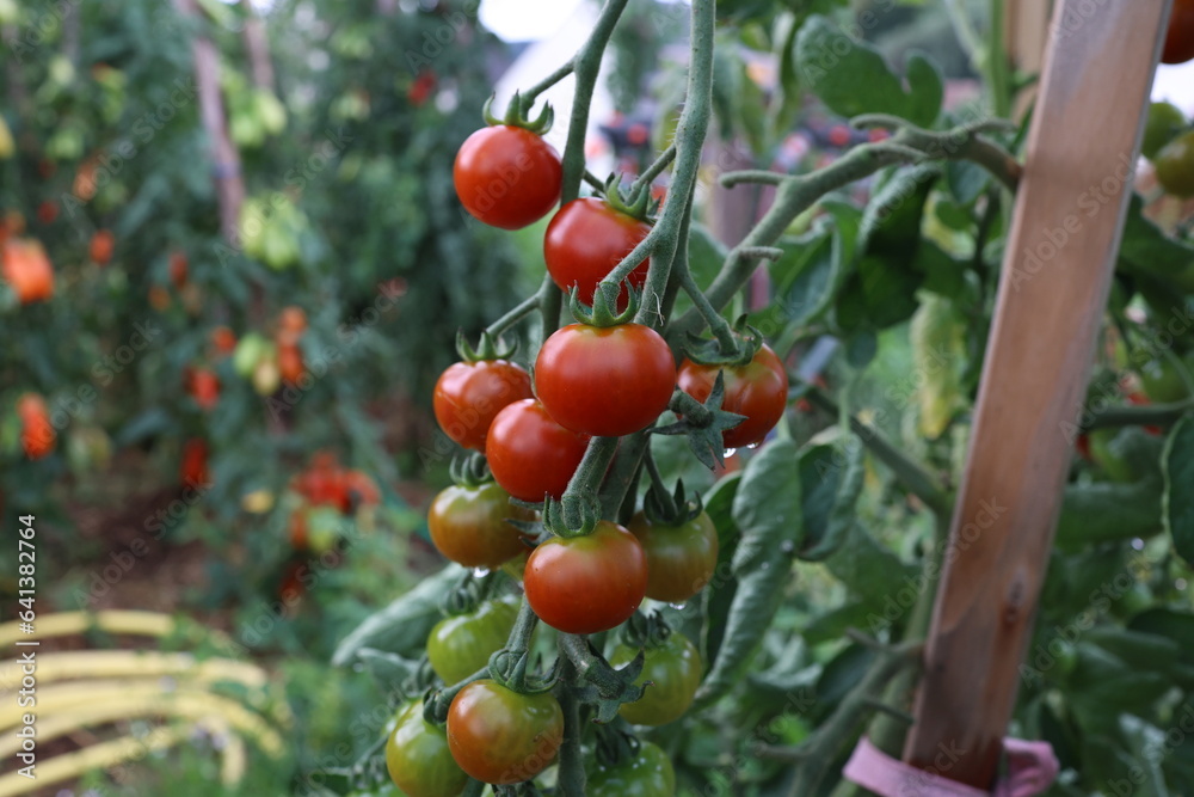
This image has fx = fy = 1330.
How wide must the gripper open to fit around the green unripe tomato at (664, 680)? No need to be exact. 24 mm
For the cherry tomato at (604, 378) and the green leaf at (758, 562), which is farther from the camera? the green leaf
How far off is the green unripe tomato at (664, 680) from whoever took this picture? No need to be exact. 323 mm
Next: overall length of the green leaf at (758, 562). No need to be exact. 79 mm
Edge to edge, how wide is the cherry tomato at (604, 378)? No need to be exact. 29 mm
